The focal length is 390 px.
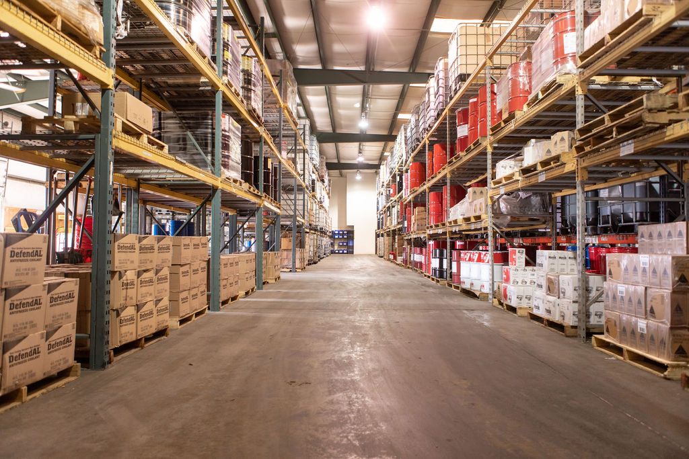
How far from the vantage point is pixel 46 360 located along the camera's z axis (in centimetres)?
271

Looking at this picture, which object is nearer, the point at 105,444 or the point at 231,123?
the point at 105,444

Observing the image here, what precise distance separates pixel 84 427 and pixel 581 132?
194 inches

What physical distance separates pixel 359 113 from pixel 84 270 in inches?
720

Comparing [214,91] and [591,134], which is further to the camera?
[214,91]

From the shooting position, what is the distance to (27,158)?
400 cm

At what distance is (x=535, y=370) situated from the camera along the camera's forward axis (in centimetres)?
324

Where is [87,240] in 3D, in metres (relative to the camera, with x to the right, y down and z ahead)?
(-5.29, 0.22, 8.03)

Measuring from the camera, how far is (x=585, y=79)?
13.3 ft

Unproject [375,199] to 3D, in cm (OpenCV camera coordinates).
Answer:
(263, -254, 3359)

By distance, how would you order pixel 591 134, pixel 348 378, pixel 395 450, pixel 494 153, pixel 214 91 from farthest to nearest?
1. pixel 494 153
2. pixel 214 91
3. pixel 591 134
4. pixel 348 378
5. pixel 395 450

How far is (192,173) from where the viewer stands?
495 cm

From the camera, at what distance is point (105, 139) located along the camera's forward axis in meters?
3.21

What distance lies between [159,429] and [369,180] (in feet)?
106

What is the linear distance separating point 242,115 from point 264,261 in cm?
396

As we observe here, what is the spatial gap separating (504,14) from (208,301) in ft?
37.6

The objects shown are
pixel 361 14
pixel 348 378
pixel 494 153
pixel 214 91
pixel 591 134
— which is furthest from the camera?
pixel 361 14

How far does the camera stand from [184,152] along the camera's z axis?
5828 mm

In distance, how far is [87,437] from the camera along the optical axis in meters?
2.11

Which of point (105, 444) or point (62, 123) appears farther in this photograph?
point (62, 123)

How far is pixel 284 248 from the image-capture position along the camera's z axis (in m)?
14.4

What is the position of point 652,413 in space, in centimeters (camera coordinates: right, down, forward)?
(190, 114, 242)

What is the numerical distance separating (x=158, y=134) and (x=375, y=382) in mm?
4900
